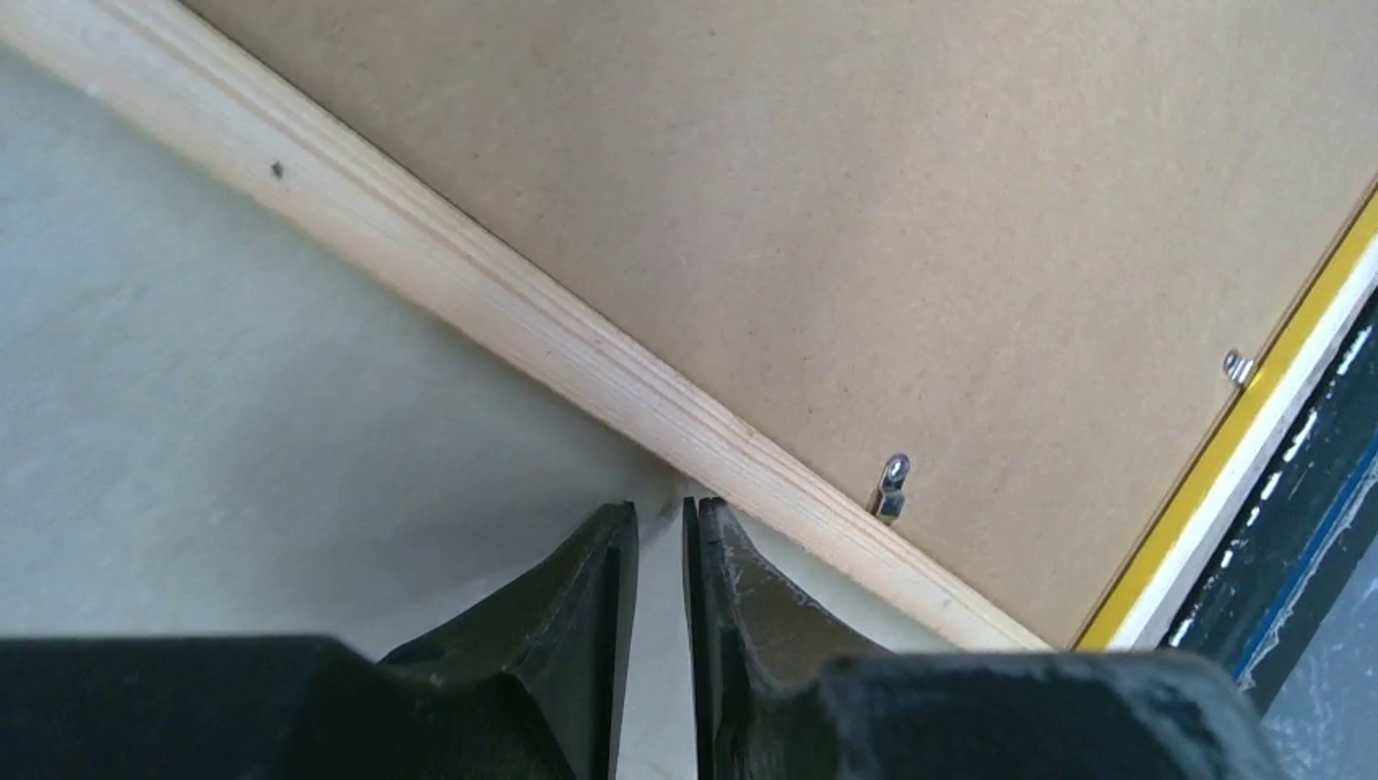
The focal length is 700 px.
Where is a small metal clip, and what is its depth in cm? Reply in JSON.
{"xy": [888, 499], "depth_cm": 18.0}
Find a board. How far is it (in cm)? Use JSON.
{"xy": [944, 218], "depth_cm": 16.3}
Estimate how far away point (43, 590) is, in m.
0.109
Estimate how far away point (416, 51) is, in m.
0.108
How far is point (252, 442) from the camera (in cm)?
11.5
